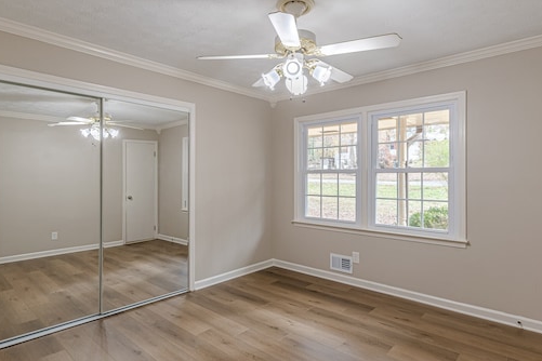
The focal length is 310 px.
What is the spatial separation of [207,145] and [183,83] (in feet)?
2.59

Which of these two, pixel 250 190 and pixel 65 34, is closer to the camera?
pixel 65 34

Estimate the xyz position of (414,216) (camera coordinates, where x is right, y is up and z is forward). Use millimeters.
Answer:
(1650, -415, 3647)

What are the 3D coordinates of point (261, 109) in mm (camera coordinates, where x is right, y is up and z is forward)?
(-152, 1073, 4726)

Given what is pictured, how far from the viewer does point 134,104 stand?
3.34 metres

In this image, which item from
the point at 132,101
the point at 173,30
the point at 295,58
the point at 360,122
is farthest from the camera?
the point at 360,122

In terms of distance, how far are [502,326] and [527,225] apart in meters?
0.97

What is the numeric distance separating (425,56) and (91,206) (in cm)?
376

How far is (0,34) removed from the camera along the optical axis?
2442 millimetres

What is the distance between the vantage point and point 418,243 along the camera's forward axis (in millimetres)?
3546

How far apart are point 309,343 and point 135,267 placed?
7.02ft

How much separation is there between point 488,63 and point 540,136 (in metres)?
0.84

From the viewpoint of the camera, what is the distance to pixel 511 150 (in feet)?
9.88

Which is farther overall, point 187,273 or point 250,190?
point 250,190

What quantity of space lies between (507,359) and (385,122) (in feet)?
8.30

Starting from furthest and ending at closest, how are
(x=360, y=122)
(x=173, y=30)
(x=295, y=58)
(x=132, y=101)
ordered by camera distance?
(x=360, y=122), (x=132, y=101), (x=173, y=30), (x=295, y=58)

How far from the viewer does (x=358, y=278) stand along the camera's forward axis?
13.1 ft

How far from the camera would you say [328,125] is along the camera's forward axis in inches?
173

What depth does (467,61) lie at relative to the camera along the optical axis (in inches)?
126

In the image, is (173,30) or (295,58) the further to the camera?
(173,30)

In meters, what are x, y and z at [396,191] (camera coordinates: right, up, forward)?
(1.49, -0.13, 3.78)

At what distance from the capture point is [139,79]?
3319mm

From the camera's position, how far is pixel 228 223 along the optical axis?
4259 millimetres
